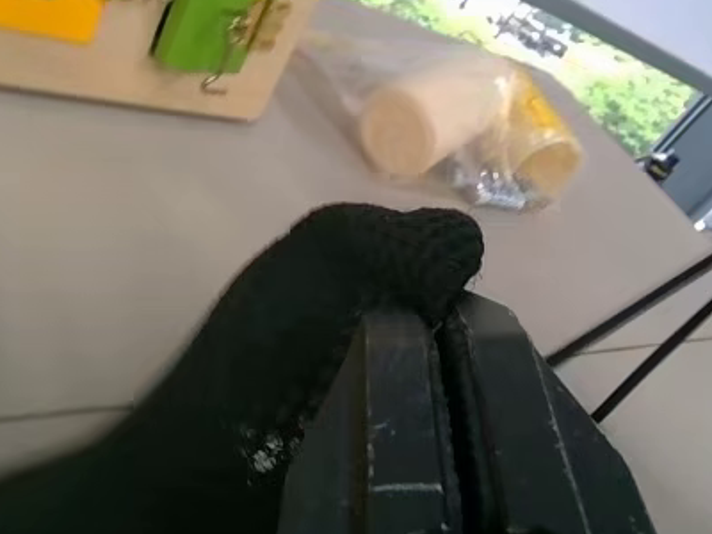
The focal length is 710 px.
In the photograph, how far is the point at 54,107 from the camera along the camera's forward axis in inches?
11.57

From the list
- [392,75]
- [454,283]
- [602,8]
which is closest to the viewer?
[454,283]

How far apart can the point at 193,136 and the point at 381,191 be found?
0.368ft

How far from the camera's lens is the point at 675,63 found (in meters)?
1.140

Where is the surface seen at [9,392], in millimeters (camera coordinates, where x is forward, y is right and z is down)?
(198, -97, 35)

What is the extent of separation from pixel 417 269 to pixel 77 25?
232mm

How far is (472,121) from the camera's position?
0.408 metres

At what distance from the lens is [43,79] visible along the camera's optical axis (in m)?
0.283

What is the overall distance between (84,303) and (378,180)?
208mm

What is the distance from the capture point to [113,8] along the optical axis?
0.273m

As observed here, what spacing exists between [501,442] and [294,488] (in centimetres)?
1.9

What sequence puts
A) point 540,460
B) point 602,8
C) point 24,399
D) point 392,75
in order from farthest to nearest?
1. point 602,8
2. point 392,75
3. point 24,399
4. point 540,460

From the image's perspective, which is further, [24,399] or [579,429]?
[24,399]

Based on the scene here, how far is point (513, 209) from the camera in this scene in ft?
1.535

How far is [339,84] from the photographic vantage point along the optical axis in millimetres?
411

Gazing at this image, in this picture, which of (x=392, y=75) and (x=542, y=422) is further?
(x=392, y=75)

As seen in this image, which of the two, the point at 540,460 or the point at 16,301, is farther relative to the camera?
the point at 16,301

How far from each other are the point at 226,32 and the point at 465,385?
0.870ft

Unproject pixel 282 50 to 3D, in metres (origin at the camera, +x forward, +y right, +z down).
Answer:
(0.333, -0.035, -0.103)

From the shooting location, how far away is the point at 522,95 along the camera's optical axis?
0.444 meters

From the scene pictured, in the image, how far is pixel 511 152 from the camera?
1.452 ft

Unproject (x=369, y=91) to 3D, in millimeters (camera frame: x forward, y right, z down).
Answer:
(393, 7, -98)

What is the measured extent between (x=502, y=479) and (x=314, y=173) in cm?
32.0
